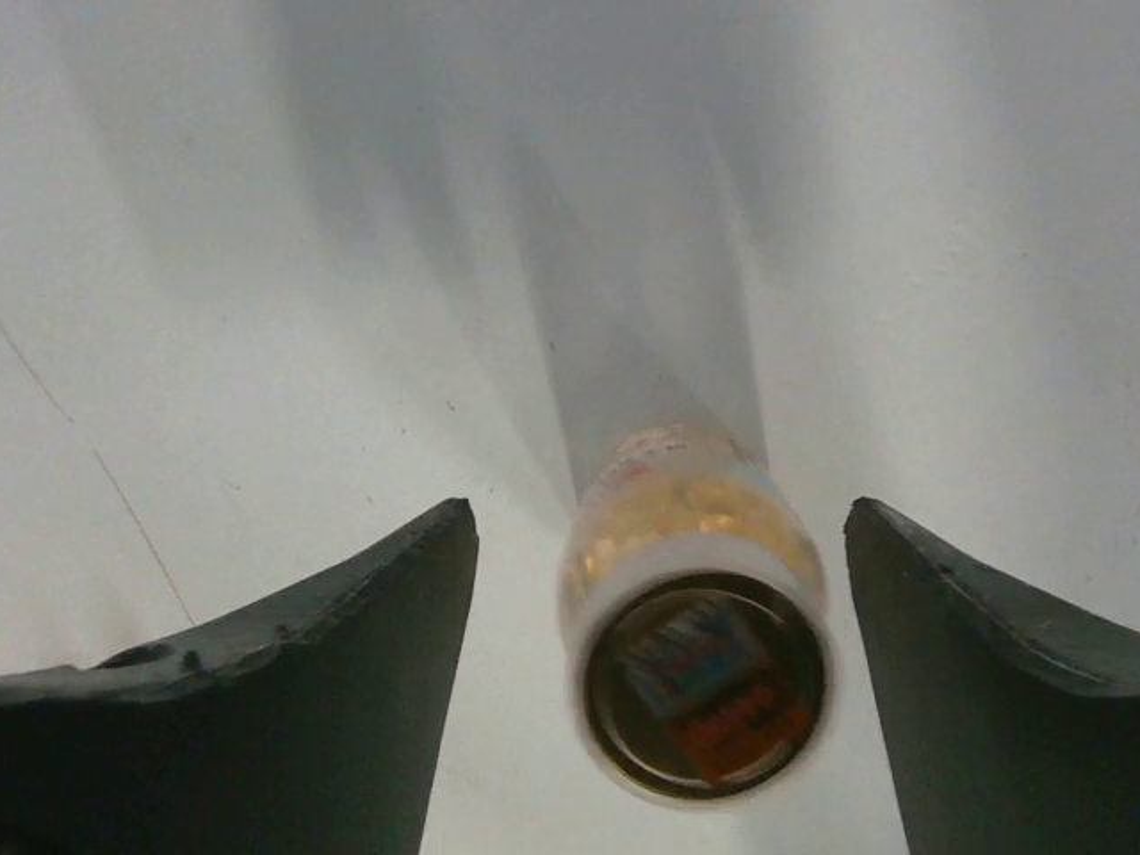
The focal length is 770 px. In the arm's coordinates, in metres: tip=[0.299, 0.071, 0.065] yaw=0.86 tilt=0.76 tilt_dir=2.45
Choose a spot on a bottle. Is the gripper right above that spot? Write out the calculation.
Bottle: at (693, 592)
Going straight down, the gripper lands at: (662, 518)
Offset right in the picture ≈ 0.005 m
Offset up in the picture ≈ -0.001 m
Picture right, in the arm's axes = (cos(yaw), sin(yaw)) = (cos(0.86), sin(0.86)) = (0.652, 0.758)
Picture up, in the arm's axes = (-sin(yaw), cos(yaw)) = (-0.758, 0.652)
Move = offset right * picture right + offset up * picture up = 0.005 * (0.652, 0.758) + (-0.001) * (-0.758, 0.652) = (0.004, 0.003) m
Goal = tip + move = (0.299, 0.071) + (0.004, 0.003) = (0.303, 0.074) m
Distance to move = sqrt(0.004^2 + 0.003^2) = 0.005 m
Lined up (within 0.02 m)? 0.005 < 0.02, so yes
